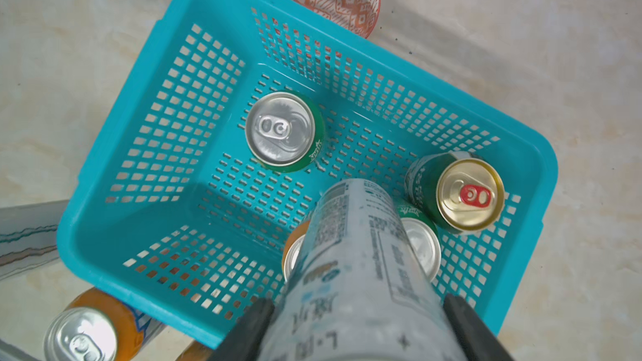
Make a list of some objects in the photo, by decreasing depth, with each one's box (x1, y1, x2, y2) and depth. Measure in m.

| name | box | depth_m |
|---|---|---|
| green can | [245, 91, 326, 173] | 0.217 |
| green can | [405, 151, 504, 234] | 0.217 |
| green can | [393, 197, 442, 281] | 0.214 |

